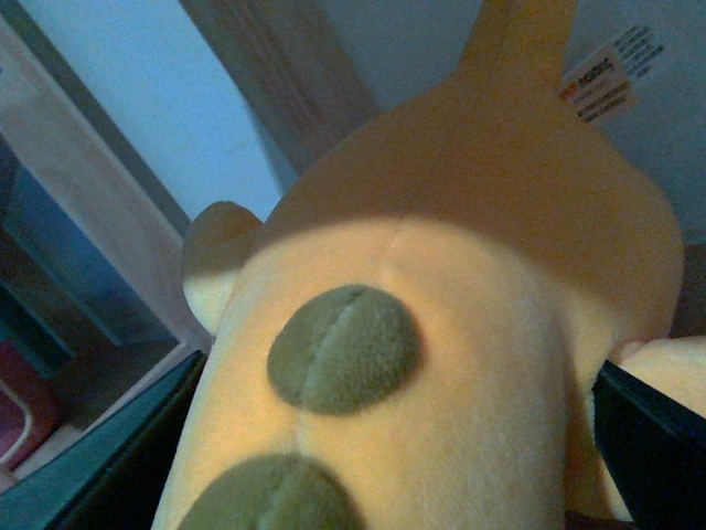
Checking: how far is pixel x=624, y=459 from my camera right now? No need to be exact. Reply in plain English. I'd say 3 in.
How much is the distance from pixel x=201, y=401 to pixel x=586, y=256? No need to be exact. Reply in plain English. 3 in
In this picture, how far from the camera is pixel x=586, y=256? No need to be exact. Reply in plain English. About 4 in.
Tell me the distance from the viewpoint to the orange plush toy near x=463, y=276. No need to be exact. Reply in plain English. Roughly 3 in from the viewpoint.
How far from the camera would you say pixel x=428, y=95 is? No need to be exact. Reply in plain English. Close to 5 in.
Kindly provide the distance between the orange plush toy near x=463, y=276 and pixel x=185, y=366. No need to be exact. Reply in plain English. Close to 2 in.
